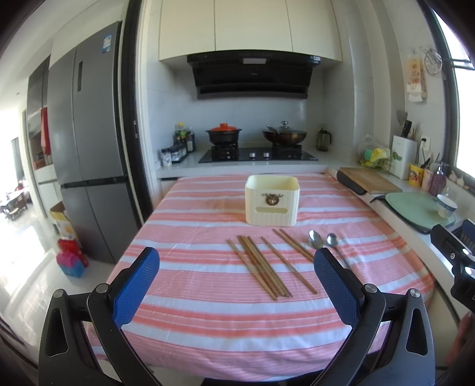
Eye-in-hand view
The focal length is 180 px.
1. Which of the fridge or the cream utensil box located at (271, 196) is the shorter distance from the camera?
the cream utensil box
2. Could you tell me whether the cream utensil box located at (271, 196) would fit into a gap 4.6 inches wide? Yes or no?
no
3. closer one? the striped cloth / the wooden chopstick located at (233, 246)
the striped cloth
